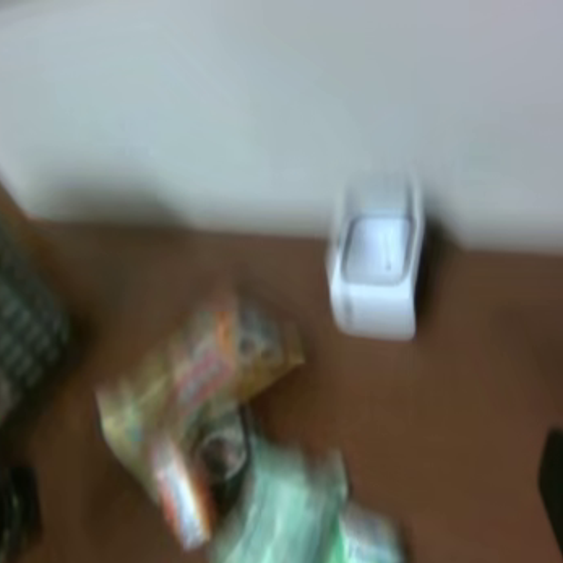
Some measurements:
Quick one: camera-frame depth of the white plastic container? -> Depth: 21.7 in.
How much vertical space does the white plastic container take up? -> It's 3.1 in tall.
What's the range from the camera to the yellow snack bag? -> The camera is 21.3 in from the yellow snack bag.
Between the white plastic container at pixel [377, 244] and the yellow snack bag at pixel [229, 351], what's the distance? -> 7.5 in
